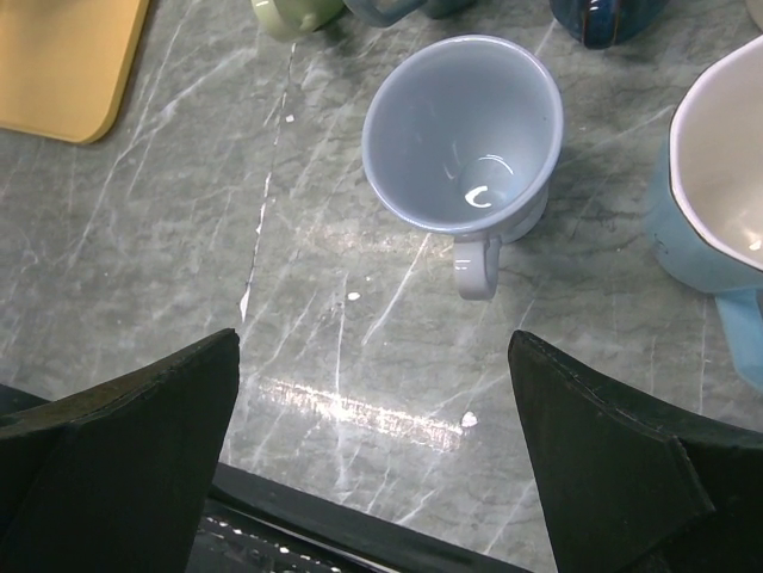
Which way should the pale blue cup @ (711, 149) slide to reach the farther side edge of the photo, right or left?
left
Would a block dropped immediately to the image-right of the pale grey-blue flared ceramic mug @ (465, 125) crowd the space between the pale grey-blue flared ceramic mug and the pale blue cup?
yes
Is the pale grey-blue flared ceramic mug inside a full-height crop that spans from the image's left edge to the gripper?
no
